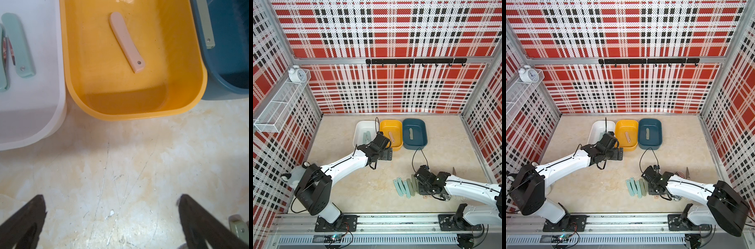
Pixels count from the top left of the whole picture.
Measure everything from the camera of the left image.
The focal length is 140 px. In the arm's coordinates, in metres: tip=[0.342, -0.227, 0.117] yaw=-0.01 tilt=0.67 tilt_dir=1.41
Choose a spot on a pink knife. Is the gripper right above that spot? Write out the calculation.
Pink knife: pixel (126, 42)
Going straight down, the gripper lands at: (101, 176)
Offset right in the picture ≈ 0.036 m
Offset up in the picture ≈ 0.191 m
Picture right, in the arm's axes = (cos(yaw), sin(yaw)) = (cos(-0.01), sin(-0.01)) = (1.000, -0.010)
Picture up, in the arm's axes = (-sin(yaw), cos(yaw)) = (0.010, 1.000)
Move = offset right × picture right + offset up × picture up = 0.036 × (1.000, -0.010) + 0.191 × (0.010, 1.000) = (0.038, 0.191) m
Goal = tip + move = (0.342, -0.227) + (0.038, 0.191) = (0.380, -0.036) m
Distance to move = √(0.038² + 0.191²) = 0.195 m
Lined up (within 0.02 m)? 0.195 ≥ 0.02, so no
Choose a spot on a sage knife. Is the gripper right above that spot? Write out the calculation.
Sage knife: pixel (208, 27)
Going straight down, the gripper lands at: (101, 176)
Offset right in the picture ≈ 0.181 m
Offset up in the picture ≈ 0.229 m
Picture right, in the arm's axes = (cos(yaw), sin(yaw)) = (cos(-0.01), sin(-0.01)) = (1.000, -0.010)
Picture up, in the arm's axes = (-sin(yaw), cos(yaw)) = (0.010, 1.000)
Move = offset right × picture right + offset up × picture up = 0.181 × (1.000, -0.010) + 0.229 × (0.010, 1.000) = (0.183, 0.227) m
Goal = tip + move = (0.342, -0.227) + (0.183, 0.227) = (0.525, 0.000) m
Distance to move = √(0.183² + 0.227²) = 0.292 m
Lined up (within 0.02 m)? 0.292 ≥ 0.02, so no
